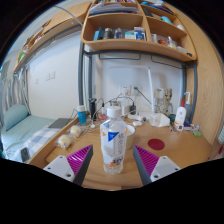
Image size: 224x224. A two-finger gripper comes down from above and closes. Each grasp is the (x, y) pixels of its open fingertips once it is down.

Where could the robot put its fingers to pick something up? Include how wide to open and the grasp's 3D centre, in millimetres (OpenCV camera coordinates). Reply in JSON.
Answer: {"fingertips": [[131, 124], [143, 123]], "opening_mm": 84, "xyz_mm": [159, 81, 543]}

